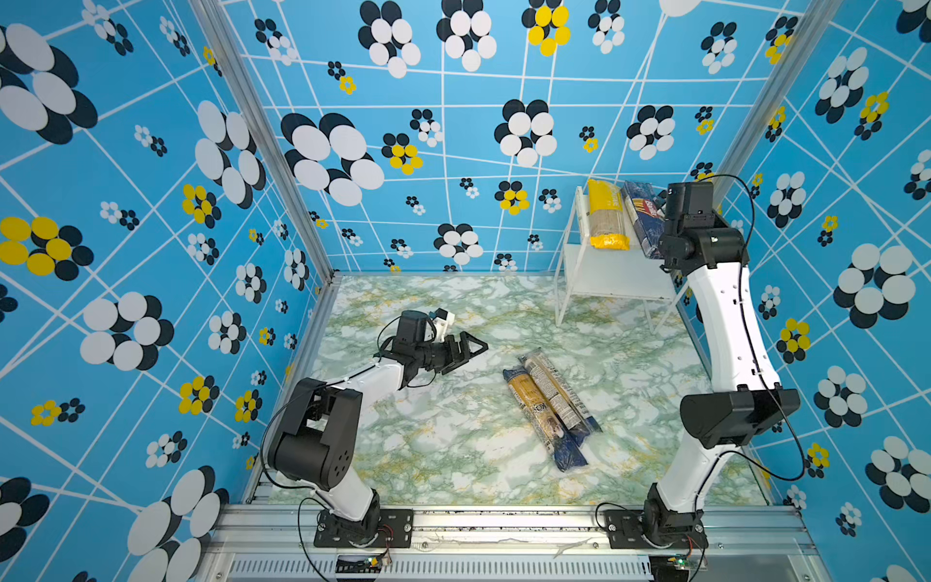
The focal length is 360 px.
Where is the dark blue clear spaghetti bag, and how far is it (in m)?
(567, 452), 0.817 m
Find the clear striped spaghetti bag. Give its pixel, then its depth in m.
(576, 417), 0.874 m
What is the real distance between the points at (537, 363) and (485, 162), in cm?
56.2
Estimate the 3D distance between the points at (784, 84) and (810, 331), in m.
0.537
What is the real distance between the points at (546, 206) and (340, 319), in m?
0.721
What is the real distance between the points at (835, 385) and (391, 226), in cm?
113.3
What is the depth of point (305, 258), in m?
1.133
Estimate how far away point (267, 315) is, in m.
0.917
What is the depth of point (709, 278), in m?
0.504
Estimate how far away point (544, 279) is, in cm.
121.8
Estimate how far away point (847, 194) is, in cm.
67.1
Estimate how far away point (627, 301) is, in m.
1.150
